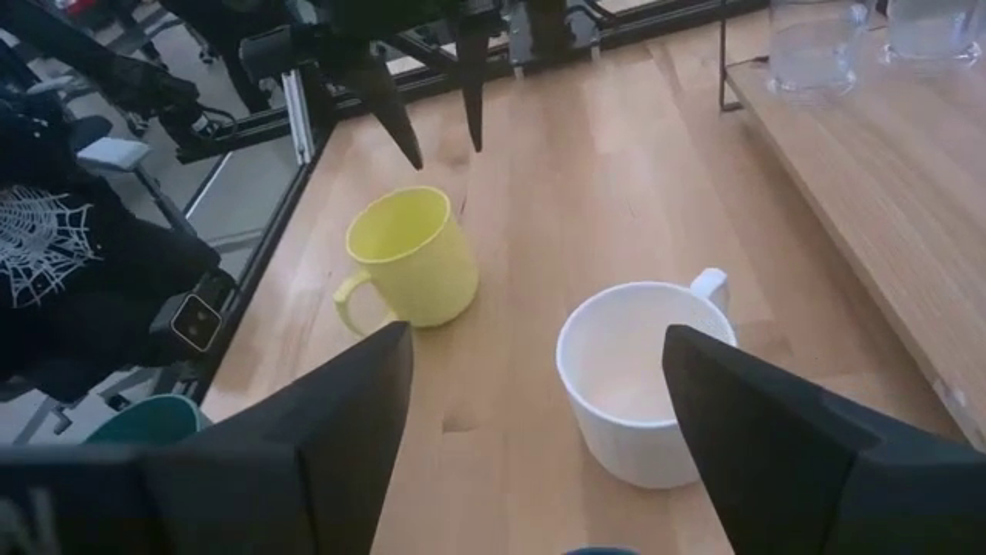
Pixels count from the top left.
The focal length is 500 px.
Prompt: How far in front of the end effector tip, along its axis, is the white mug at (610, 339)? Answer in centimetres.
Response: About 15.9 cm.

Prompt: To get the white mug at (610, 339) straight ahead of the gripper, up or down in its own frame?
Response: Down.

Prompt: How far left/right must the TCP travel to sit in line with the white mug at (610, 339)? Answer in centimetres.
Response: Right: 5.8 cm.

